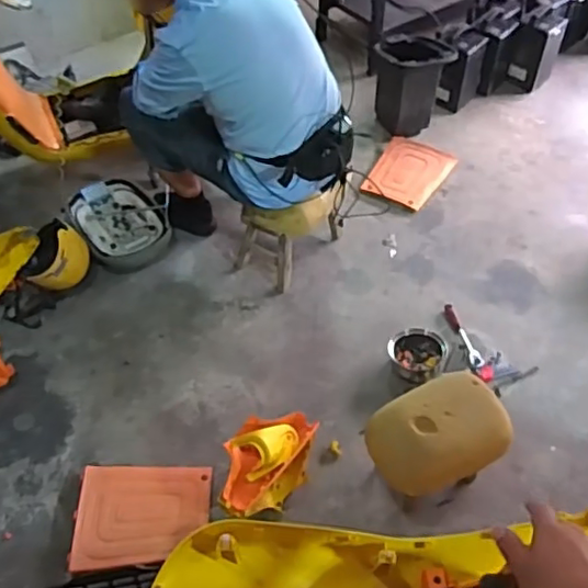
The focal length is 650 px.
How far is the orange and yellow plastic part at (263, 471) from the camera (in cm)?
162.3
